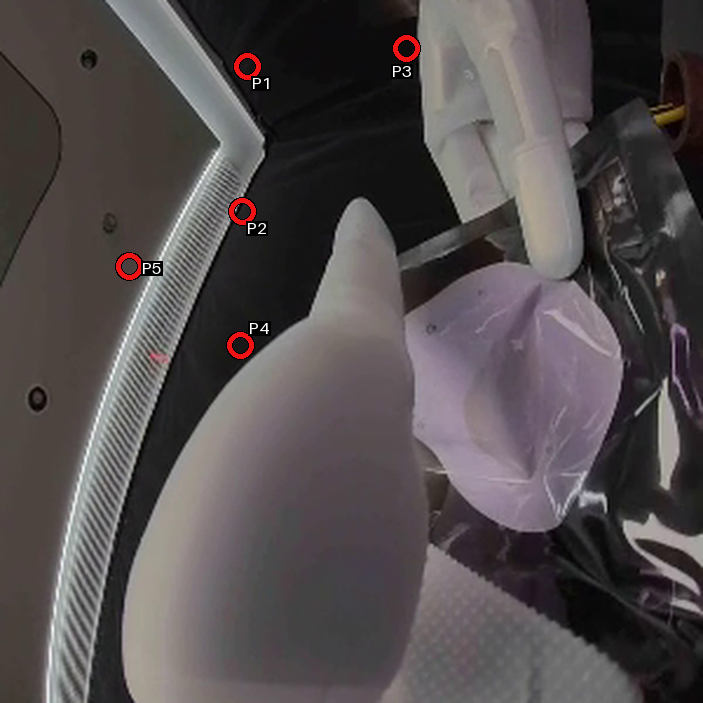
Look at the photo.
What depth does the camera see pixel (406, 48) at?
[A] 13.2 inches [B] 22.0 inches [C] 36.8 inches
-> C
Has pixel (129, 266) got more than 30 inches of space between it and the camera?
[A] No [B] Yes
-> B
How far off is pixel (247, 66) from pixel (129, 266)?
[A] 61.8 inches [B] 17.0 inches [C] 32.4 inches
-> C
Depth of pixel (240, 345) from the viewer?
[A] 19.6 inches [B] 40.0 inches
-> B
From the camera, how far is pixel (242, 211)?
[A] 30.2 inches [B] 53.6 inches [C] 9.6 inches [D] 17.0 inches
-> B
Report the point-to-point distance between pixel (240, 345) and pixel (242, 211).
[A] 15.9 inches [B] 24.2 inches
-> B
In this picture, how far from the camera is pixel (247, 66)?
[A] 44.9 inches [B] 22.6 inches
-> A
